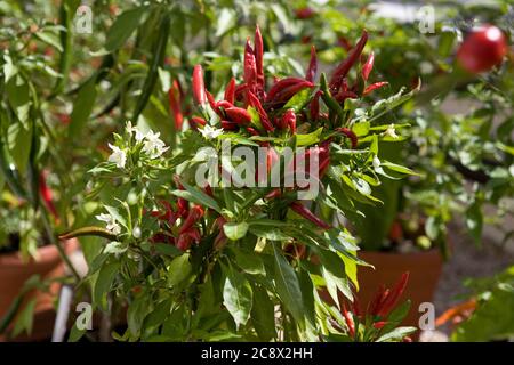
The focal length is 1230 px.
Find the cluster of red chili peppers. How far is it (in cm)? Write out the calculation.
Position in the image: (276, 104)
Edge pixels: (171, 106), (384, 83)
Size in pixels = √((384 − 171)² + (106 − 83)²) = 214 px
True size ≈ 18.2 cm
Distance = focal length × true size ÷ size in pixels = 1230 × 18.2 ÷ 214 = 104.6 cm
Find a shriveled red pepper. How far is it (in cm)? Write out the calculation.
Position in the image: (347, 63)
Edge pixels: (330, 90), (367, 32)
Size in pixels = √((367 − 330)² + (90 − 32)²) = 69 px
True size ≈ 5.9 cm
Distance = focal length × true size ÷ size in pixels = 1230 × 5.9 ÷ 69 = 105.2 cm
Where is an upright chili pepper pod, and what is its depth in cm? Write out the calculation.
Position in the image: (258, 56)
Edge pixels: (257, 25), (260, 88)
Size in pixels = √((260 − 257)² + (88 − 25)²) = 63 px
True size ≈ 5.4 cm
Distance = focal length × true size ÷ size in pixels = 1230 × 5.4 ÷ 63 = 105.4 cm
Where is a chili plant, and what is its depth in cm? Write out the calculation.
Position in the image: (241, 213)
Edge pixels: (73, 337), (382, 83)
Size in pixels = √((382 − 73)² + (337 − 83)²) = 400 px
True size ≈ 33.8 cm
Distance = focal length × true size ÷ size in pixels = 1230 × 33.8 ÷ 400 = 103.9 cm
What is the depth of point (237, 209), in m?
0.987
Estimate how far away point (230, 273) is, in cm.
100.9
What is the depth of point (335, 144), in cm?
102.9
